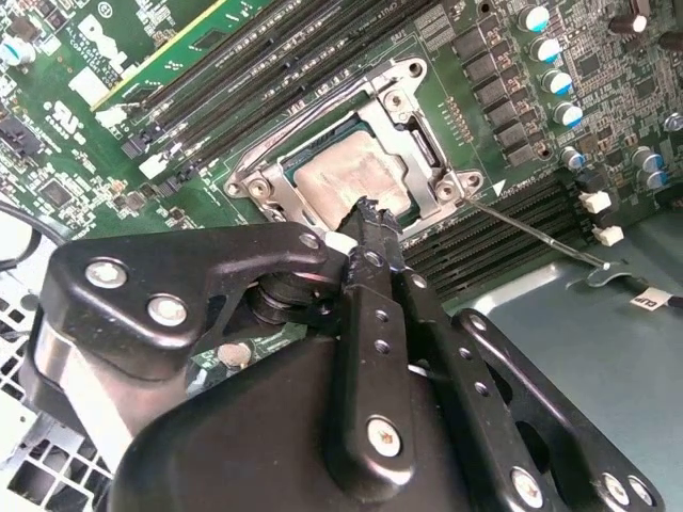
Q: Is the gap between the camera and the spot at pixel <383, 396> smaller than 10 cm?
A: yep
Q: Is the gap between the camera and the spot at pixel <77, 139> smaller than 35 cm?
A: yep
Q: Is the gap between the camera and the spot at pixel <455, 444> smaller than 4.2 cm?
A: nope
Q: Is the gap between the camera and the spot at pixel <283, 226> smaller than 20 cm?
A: yep
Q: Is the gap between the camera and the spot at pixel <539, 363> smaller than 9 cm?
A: nope
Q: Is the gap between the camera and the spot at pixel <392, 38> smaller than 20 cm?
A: yep
